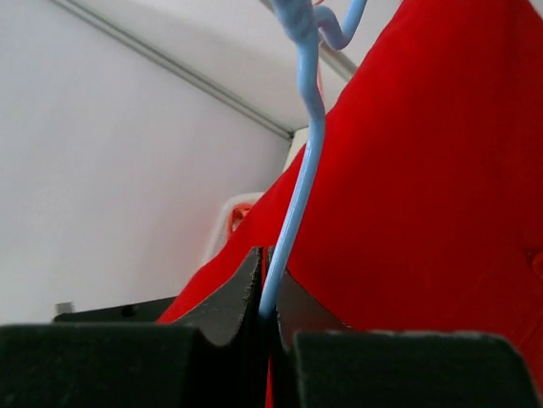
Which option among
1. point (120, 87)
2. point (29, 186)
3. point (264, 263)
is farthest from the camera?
point (120, 87)

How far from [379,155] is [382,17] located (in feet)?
1.780

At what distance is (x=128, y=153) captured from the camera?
0.905 m

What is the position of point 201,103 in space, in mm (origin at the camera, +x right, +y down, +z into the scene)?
(-189, -271, 1009)

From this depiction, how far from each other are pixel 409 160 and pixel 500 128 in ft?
0.191

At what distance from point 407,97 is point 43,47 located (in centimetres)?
89.5

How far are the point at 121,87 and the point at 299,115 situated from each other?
457mm

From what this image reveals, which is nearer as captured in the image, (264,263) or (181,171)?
(264,263)

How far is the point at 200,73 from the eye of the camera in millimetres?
969

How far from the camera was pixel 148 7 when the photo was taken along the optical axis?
2.543 feet

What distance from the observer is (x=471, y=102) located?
0.186 m

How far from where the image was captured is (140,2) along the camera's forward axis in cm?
76.9

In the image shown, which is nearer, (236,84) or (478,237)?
(478,237)

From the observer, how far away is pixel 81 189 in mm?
848

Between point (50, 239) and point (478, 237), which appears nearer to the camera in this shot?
point (478, 237)

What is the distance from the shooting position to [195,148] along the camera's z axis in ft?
3.276

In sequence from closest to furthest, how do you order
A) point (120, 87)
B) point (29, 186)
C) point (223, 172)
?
point (29, 186) < point (120, 87) < point (223, 172)

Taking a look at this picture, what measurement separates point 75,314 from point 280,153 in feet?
3.184

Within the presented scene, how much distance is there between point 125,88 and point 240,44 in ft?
1.016

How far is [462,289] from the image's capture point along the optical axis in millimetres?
188

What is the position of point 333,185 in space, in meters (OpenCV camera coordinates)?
(0.027, -0.008, 0.162)

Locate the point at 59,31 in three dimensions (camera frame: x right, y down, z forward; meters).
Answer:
(-0.474, -0.386, 0.823)

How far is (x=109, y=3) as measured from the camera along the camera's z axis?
0.802 metres
